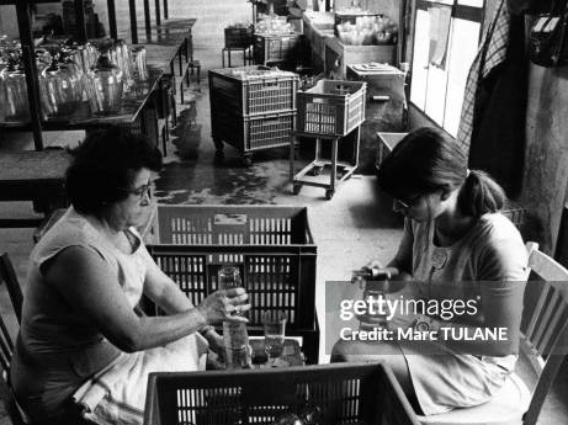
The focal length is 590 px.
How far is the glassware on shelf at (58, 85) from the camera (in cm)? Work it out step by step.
Edge pixels: (60, 61), (60, 117)
Real size ≈ 36.1 cm
Size in the image = 117 - 61 = 56 px
Distance = focal length * real size / size in the image = 590 * 36.1 / 56 = 380.3 cm
